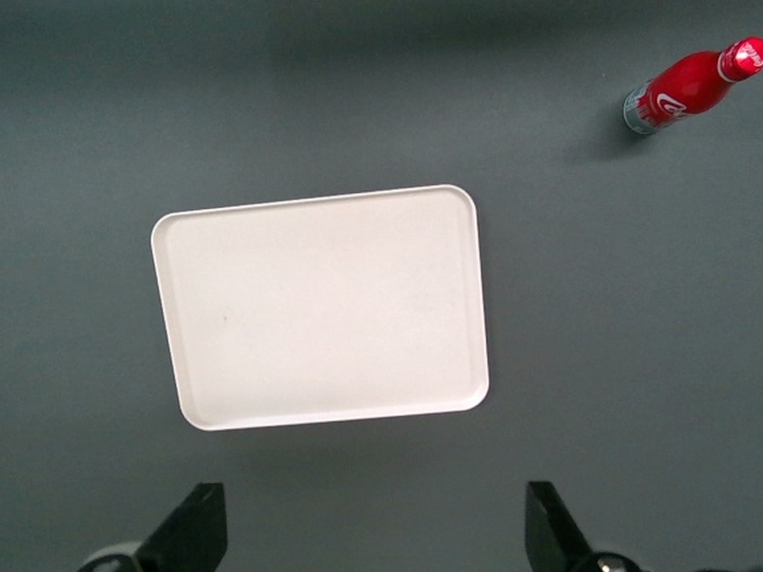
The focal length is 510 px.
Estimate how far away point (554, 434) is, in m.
0.627
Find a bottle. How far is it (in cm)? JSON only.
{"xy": [694, 84], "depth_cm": 43.5}
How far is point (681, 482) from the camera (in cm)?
63.3
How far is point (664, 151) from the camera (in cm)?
57.0
